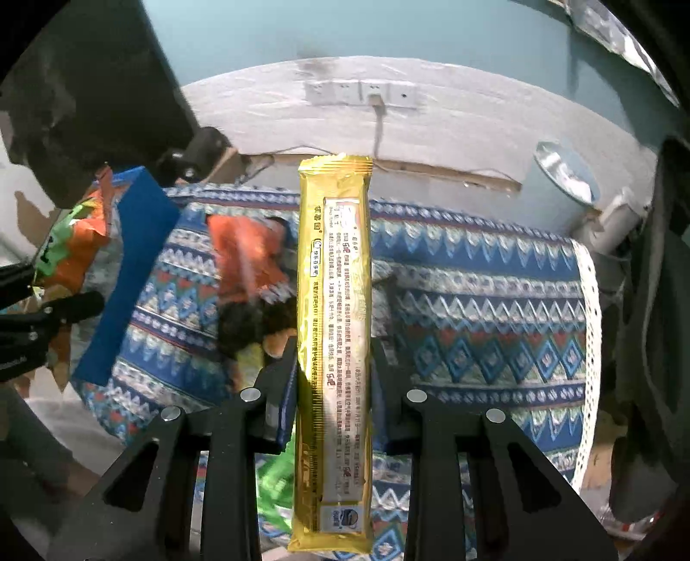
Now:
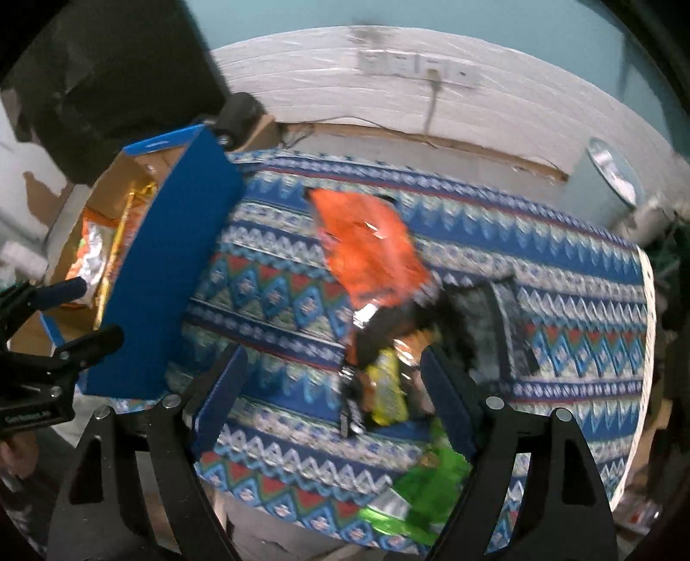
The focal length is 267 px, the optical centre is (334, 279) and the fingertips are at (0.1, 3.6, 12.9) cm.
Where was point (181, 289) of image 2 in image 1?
[126, 298]
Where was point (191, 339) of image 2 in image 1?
[129, 336]
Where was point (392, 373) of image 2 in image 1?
[258, 363]
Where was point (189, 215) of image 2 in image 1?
[131, 239]
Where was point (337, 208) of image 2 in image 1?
[221, 230]
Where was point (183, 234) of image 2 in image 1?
[126, 253]
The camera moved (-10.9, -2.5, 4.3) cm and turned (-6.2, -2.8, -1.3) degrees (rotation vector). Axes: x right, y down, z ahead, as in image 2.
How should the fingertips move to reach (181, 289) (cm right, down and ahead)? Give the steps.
Same point in image 1: (126, 298)
Lens distortion: too large to triangulate
Estimated depth ≈ 26.3 cm
Right of the camera ≈ -17.0 cm
Down from the camera ≈ 1.2 cm
Offset = (right, down, depth) − fingertips = (-17.0, 1.2, 26.3) − (0.1, 3.6, 12.9) = (-17.1, -2.4, 13.4) cm
If I closed now, would that point be between the fingertips? no
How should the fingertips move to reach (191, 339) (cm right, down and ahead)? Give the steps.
Same point in image 1: (129, 336)
Lens distortion: too large to triangulate
Estimated depth ≈ 24.8 cm
Right of the camera ≈ -15.1 cm
Down from the camera ≈ 6.4 cm
Offset = (right, down, depth) − fingertips = (-15.1, 6.4, 24.8) − (0.1, 3.6, 12.9) = (-15.2, 2.8, 11.9) cm
If I closed now, would that point be between the fingertips? no
